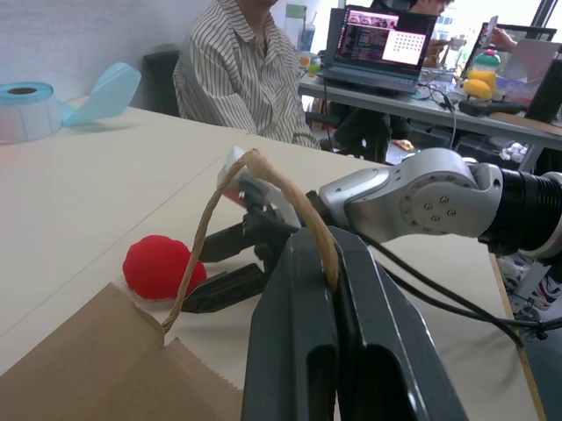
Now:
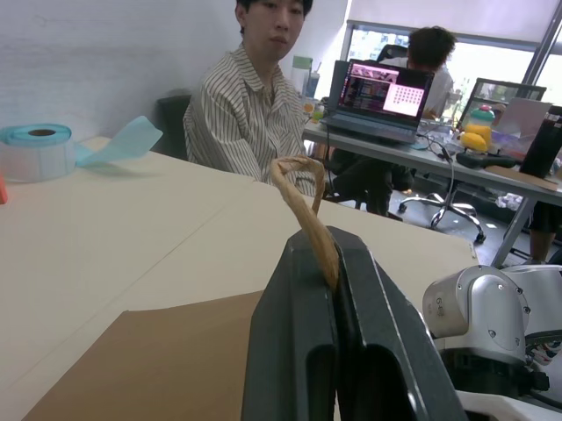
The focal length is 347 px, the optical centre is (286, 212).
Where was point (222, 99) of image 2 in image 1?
[212, 51]
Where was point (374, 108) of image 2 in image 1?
[373, 58]
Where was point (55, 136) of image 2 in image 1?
[36, 94]
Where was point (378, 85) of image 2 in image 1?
[377, 33]
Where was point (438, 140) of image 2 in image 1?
[440, 89]
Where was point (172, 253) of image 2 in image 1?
[163, 206]
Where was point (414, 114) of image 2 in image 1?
[415, 62]
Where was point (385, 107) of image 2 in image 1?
[385, 56]
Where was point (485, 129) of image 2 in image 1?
[489, 74]
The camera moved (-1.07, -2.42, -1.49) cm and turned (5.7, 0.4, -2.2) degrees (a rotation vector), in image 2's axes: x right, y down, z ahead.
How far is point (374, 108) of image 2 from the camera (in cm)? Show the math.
In image 1: (373, 58)
Lens distortion: small
Corrected for the turn = (373, 58) rotated by (-5.7, -0.4, 2.2) degrees = (372, 101)
Disparity in y = 101 − 108 = -7 px, too small to triangulate
Estimated depth ≈ 127.5 cm
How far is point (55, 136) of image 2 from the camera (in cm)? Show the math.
In image 1: (36, 94)
Lens distortion: too large to triangulate
Estimated depth ≈ 61.1 cm
